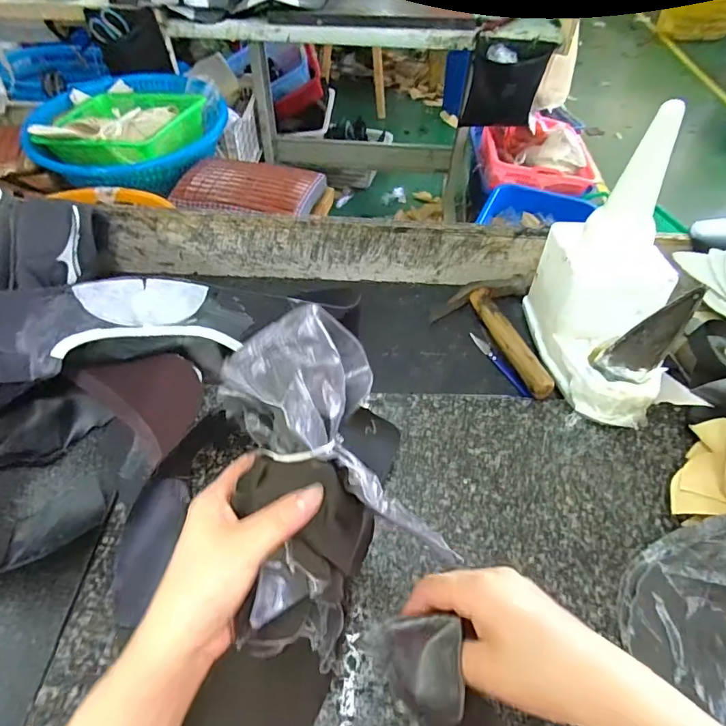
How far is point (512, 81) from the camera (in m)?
1.339
